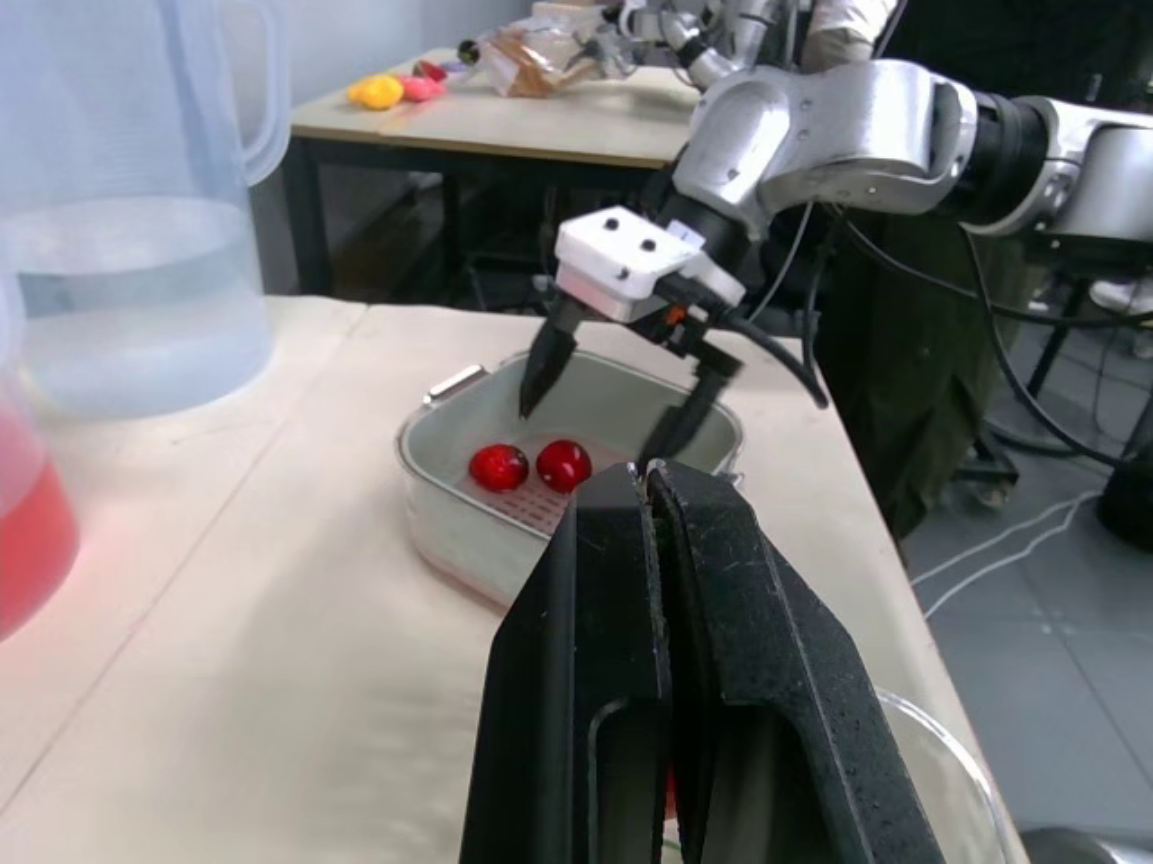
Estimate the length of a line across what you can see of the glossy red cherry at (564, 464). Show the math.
Real span ≈ 2.7 cm
Edge pixels: (547, 482), (581, 448)
Span in pixels = √((581 - 547)² + (482 - 448)²) = 48 px
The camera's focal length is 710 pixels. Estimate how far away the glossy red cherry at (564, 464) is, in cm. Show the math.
Distance = focal length · real span / span in pixels = 710 · 2.7 / 48 = 39.9 cm
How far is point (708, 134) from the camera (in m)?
0.308
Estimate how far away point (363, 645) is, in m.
0.334
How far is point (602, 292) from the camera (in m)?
0.283
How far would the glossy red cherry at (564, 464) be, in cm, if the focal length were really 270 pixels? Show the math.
Distance = focal length · real span / span in pixels = 270 · 2.7 / 48 = 15.2 cm
